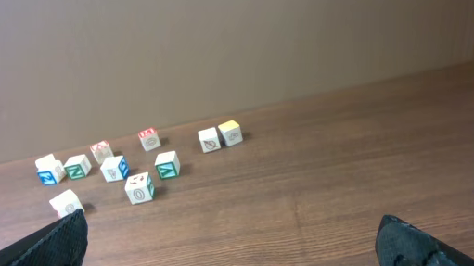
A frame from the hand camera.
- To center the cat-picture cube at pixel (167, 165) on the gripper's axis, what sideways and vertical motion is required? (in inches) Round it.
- Left by 4 inches, then down by 7 inches.
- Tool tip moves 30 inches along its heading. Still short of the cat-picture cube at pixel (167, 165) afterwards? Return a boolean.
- False
